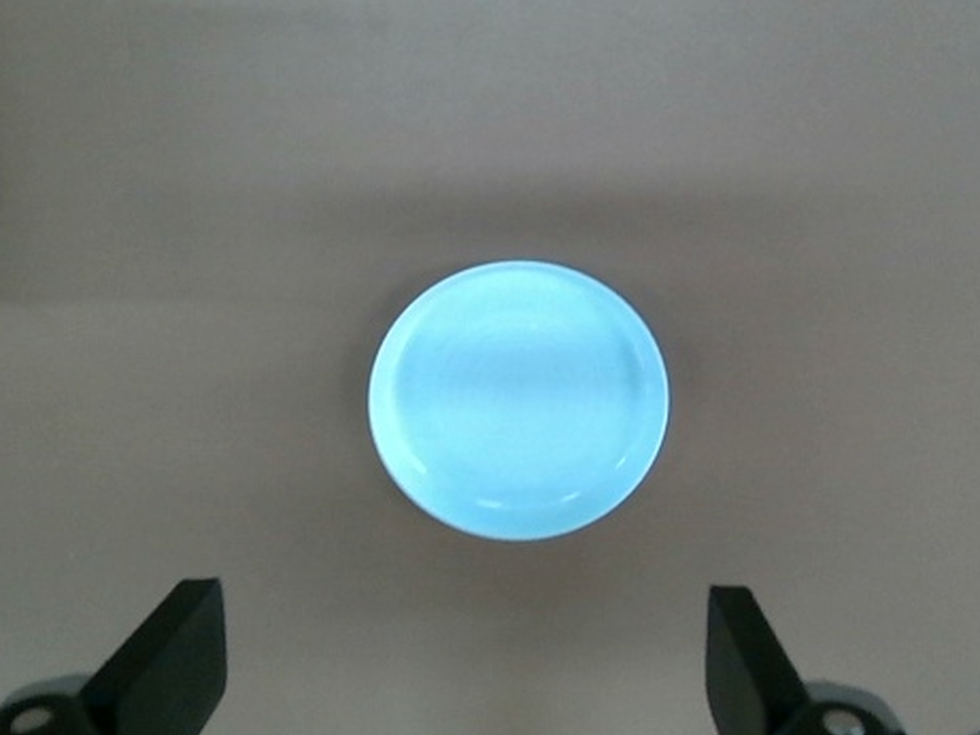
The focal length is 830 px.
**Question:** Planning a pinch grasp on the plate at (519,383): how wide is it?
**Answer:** 18.8 centimeters

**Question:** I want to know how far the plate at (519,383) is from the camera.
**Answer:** 52.1 centimeters

